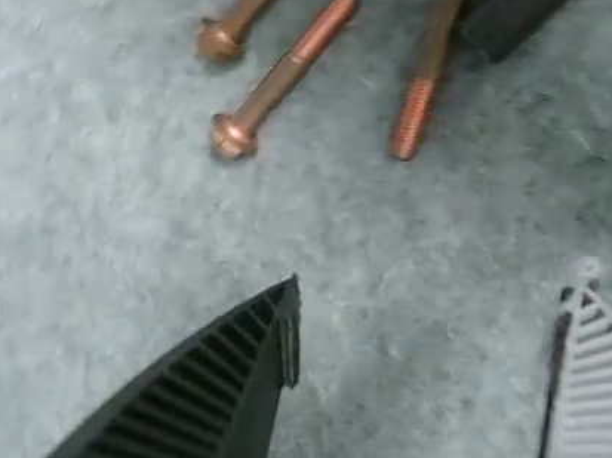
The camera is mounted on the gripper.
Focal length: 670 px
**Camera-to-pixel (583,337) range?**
9.8 cm

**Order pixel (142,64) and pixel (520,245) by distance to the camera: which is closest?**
Pixel (520,245)

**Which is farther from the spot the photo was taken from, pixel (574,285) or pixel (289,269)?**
Pixel (289,269)

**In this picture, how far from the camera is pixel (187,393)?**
9.8 cm

